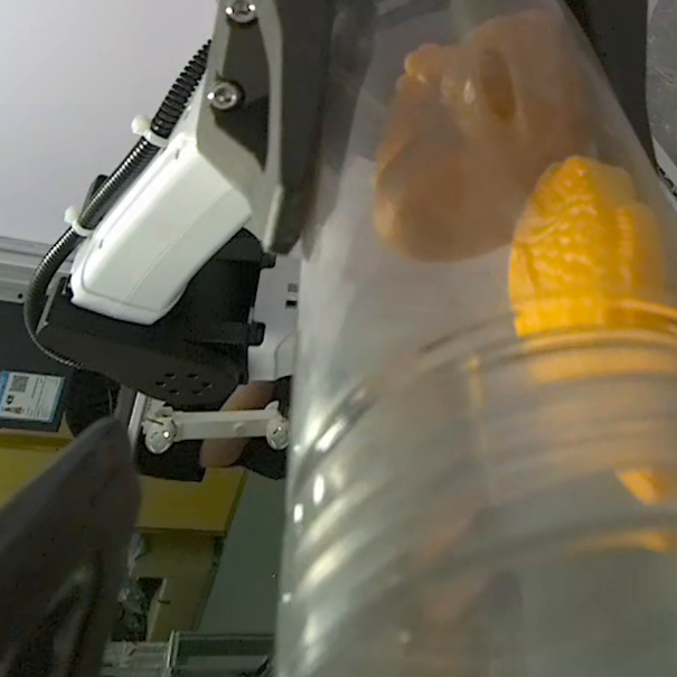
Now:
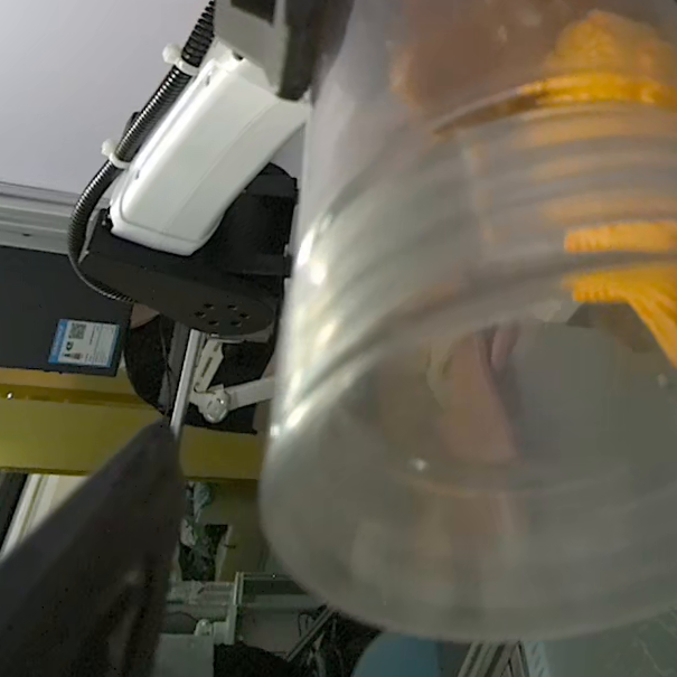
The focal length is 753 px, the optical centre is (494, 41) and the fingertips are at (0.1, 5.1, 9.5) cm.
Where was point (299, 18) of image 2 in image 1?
[293, 174]
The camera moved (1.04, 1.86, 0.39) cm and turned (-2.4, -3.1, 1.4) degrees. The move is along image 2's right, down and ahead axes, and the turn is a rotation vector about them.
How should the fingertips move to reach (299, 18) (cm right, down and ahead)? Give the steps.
In image 1: (293, 174)
Lens distortion: small, but non-square pixels can throw off triangulation
Depth by eye: about 12.7 cm
Right of the camera = (x - centre x) * depth / focal length = (299 - 494) * 12.7 / 753 = -3.3 cm
Down from the camera = (y - centre y) * depth / focal length = (18 - 41) * 12.7 / 753 = -0.4 cm
Offset = (right, down, depth) - fingertips = (-3.3, -0.4, 12.7) - (0.1, 5.1, 9.5) = (-3.4, -5.5, 3.2) cm
Between the fingers? no
